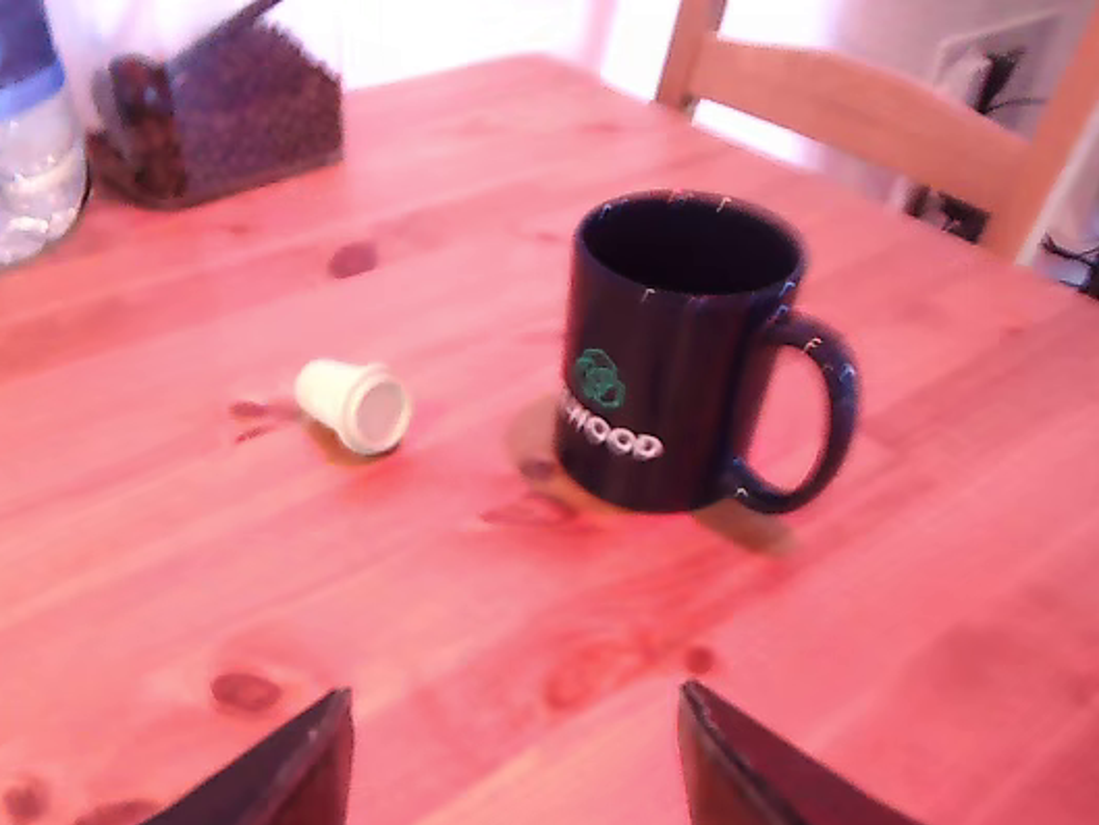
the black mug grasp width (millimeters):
98
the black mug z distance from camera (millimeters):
317
